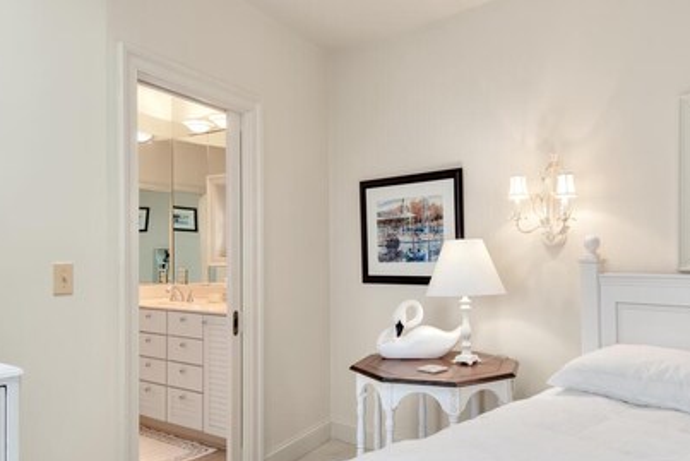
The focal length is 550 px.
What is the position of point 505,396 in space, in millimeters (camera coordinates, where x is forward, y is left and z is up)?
(2405, -732, -754)

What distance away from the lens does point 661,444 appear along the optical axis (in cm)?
147

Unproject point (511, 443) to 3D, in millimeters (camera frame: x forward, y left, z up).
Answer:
(1478, -466, -594)

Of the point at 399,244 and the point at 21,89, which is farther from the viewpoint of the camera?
the point at 399,244

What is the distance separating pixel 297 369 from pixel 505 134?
1806mm

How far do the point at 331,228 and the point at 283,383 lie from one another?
3.34ft

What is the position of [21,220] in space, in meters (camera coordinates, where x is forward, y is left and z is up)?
(1.97, 1.12, 0.03)

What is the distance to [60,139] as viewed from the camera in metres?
2.11

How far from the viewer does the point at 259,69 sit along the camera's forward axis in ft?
10.1

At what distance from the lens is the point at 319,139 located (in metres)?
3.53

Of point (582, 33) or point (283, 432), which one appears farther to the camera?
point (283, 432)

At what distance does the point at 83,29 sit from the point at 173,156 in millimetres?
2307

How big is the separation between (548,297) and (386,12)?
1758mm

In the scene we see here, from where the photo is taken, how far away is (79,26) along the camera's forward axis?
2.18 meters

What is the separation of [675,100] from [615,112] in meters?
0.25

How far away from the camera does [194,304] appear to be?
4.13 metres

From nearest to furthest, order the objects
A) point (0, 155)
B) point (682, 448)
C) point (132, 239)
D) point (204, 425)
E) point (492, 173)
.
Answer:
point (682, 448)
point (0, 155)
point (132, 239)
point (492, 173)
point (204, 425)

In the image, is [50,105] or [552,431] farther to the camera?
[50,105]

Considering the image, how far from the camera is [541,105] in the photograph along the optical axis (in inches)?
107

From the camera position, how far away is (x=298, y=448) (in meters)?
3.25

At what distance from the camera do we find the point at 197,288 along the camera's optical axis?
14.3 ft

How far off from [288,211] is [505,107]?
135 centimetres

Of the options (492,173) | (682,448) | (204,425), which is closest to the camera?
(682,448)
